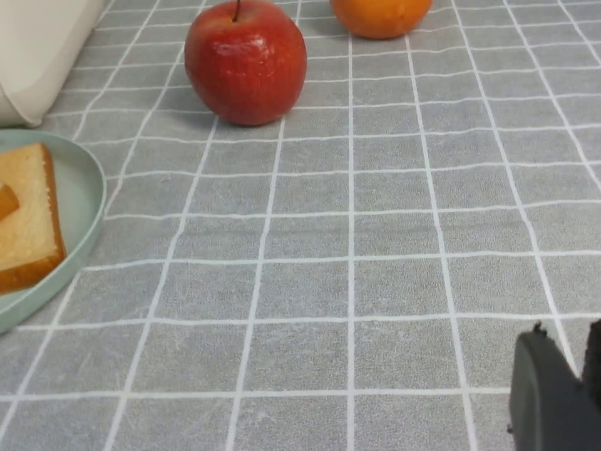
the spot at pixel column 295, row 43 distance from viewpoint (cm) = 37.4
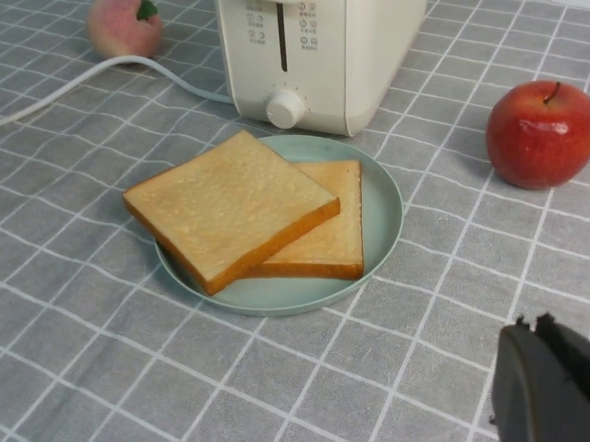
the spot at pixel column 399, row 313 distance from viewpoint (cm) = 36.4
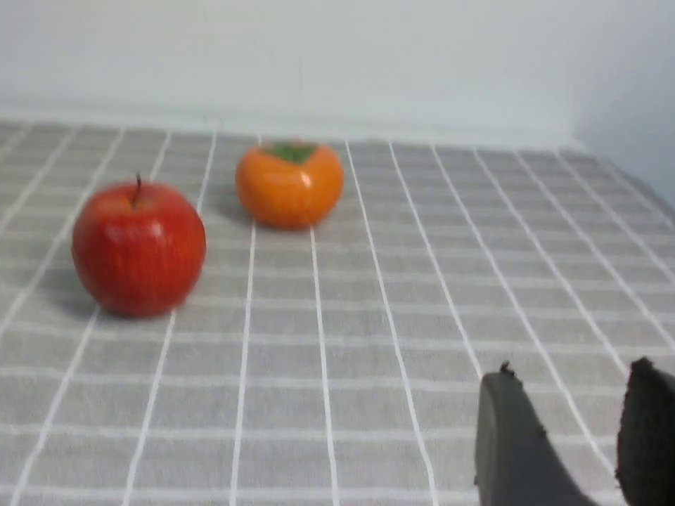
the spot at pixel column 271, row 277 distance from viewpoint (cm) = 46.1
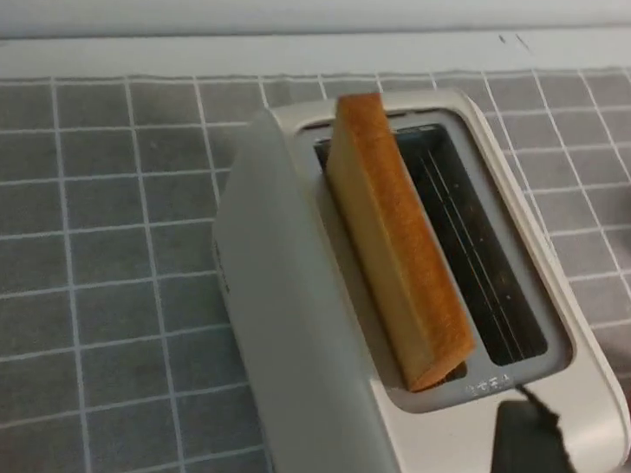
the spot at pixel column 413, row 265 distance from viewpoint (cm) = 28.3
